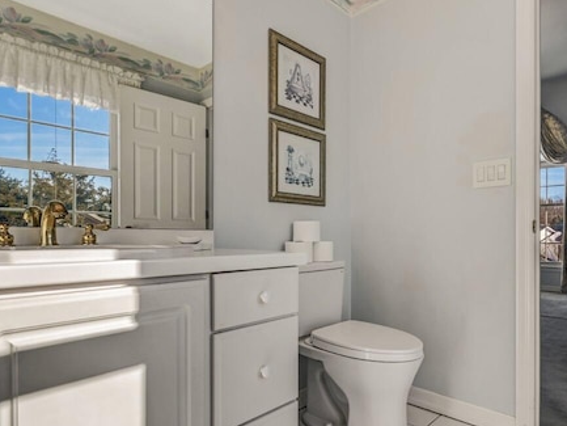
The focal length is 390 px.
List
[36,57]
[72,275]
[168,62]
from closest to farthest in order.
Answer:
[72,275] → [36,57] → [168,62]

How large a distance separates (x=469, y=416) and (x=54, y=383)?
5.70 ft

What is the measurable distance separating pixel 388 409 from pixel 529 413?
0.65 metres

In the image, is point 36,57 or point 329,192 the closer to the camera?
point 36,57

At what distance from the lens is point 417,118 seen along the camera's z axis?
2002 mm

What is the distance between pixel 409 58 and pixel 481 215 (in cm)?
94

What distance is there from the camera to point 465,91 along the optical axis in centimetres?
180

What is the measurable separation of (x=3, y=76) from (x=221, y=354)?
107cm

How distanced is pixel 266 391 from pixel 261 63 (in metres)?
1.47

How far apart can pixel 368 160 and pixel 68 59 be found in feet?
4.94

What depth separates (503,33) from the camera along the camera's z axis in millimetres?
1662

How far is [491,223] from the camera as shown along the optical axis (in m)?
1.69

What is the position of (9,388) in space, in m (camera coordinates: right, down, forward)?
(-0.50, 0.33, 0.78)

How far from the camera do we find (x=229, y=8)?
1803 mm

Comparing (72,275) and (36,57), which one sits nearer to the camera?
(72,275)

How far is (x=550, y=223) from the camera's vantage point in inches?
214

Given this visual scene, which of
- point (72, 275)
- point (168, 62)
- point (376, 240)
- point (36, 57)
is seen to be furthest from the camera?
point (376, 240)

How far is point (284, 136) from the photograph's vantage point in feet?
6.59

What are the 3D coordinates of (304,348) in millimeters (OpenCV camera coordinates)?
(97, 569, 1628)

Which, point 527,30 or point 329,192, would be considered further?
point 329,192

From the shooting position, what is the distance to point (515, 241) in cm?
160

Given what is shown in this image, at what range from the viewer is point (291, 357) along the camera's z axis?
1.29 m

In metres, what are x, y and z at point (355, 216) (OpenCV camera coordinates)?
(0.45, 0.02, 2.32)
